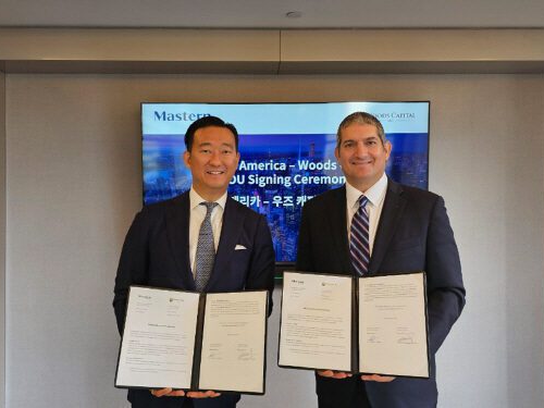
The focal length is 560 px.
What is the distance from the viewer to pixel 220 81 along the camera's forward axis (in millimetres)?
3497

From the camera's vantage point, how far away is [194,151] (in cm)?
221

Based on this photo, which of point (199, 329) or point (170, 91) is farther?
point (170, 91)

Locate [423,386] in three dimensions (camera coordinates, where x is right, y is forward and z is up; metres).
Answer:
(0.55, 2.01, -0.66)

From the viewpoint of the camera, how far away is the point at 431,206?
206 cm

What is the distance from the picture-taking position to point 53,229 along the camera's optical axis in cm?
349

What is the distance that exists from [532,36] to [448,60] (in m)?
0.50

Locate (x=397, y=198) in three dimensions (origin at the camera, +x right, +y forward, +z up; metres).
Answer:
(0.47, 2.08, 0.02)

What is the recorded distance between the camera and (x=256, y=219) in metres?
2.27

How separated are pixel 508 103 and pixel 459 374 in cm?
175

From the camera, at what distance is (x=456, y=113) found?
353 centimetres

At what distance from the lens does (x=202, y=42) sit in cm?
320

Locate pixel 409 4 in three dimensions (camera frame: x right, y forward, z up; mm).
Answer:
(705, 2853, 1020)

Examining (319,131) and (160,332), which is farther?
(319,131)

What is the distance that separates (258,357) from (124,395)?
1874 mm

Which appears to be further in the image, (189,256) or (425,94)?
(425,94)

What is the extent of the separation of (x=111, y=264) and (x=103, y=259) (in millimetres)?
58

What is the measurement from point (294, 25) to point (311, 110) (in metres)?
0.50

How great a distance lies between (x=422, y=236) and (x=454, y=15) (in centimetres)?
157

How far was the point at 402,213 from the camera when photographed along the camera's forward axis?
2046 mm

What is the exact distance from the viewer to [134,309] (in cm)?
200
